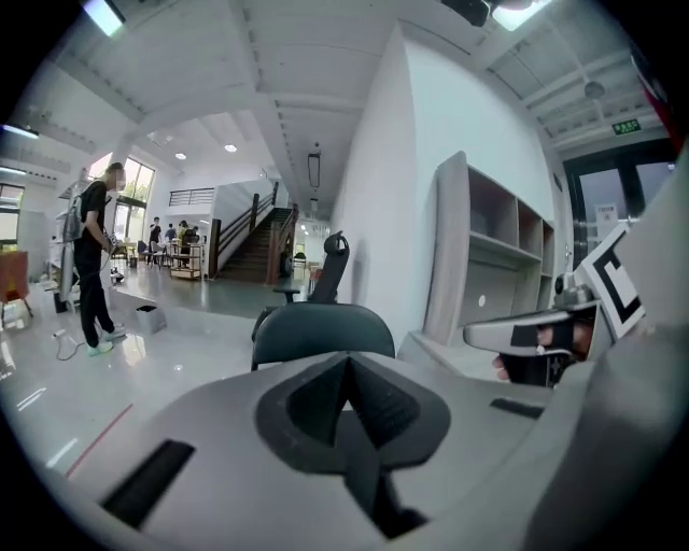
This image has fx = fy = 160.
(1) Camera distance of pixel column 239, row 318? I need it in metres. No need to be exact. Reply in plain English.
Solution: Pixel column 239, row 318 appears at a camera distance of 1.37m.
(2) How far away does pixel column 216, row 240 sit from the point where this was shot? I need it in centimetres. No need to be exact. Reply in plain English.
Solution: The camera is separated from pixel column 216, row 240 by 283cm.
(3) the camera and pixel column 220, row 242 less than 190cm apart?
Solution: nope
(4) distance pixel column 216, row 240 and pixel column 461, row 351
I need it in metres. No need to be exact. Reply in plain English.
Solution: The real-world distance between pixel column 216, row 240 and pixel column 461, row 351 is approximately 3.99m.
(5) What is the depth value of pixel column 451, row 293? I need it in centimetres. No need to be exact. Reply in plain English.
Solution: Looking through the camera, pixel column 451, row 293 is about 42cm away.
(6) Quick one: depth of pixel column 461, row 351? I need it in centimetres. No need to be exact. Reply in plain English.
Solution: Measured from the camera, pixel column 461, row 351 is 39cm away.
